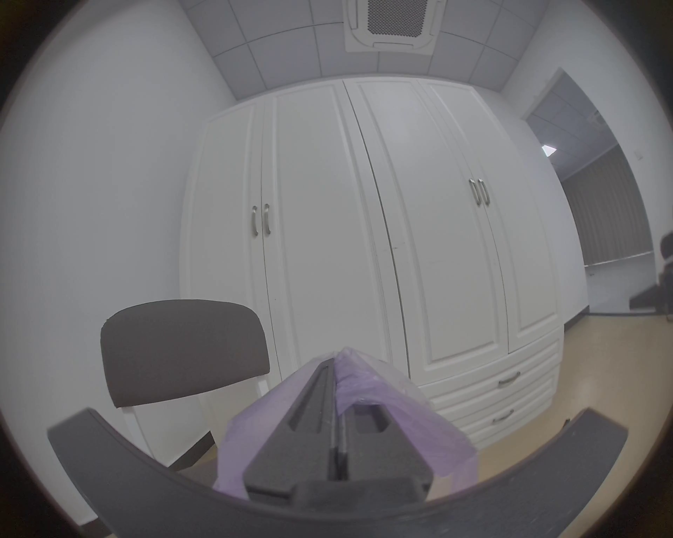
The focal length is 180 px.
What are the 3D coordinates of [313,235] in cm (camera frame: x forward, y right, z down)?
(56.0, -7.0, -10.7)

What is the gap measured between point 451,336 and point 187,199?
1.142m

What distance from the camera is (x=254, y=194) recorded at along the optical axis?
593 millimetres

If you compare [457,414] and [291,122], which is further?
[291,122]

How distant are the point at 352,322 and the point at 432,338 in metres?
0.255

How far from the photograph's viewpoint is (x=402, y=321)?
51.3 centimetres

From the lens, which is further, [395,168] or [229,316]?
[395,168]

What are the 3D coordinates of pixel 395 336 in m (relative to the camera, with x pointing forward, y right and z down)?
(0.508, 0.177, 0.198)

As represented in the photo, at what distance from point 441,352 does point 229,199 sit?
911 millimetres

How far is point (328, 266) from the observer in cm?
54.6

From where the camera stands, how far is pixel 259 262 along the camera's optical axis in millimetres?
563

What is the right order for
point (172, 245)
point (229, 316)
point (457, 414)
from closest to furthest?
point (229, 316) → point (457, 414) → point (172, 245)

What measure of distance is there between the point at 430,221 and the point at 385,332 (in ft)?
1.245

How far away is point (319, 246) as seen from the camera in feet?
1.820

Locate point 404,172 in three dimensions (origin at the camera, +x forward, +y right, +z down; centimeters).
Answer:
(56.5, 23.9, -33.9)

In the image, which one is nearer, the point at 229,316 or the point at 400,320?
the point at 229,316

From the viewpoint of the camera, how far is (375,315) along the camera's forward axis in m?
0.520

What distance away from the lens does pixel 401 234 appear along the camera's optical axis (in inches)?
21.30

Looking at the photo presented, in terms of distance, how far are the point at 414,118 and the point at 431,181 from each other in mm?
335

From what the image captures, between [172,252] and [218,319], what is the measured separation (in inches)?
19.02

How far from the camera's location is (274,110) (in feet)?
2.119

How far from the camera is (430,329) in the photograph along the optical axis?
50.2cm

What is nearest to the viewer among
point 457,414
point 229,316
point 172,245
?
point 229,316
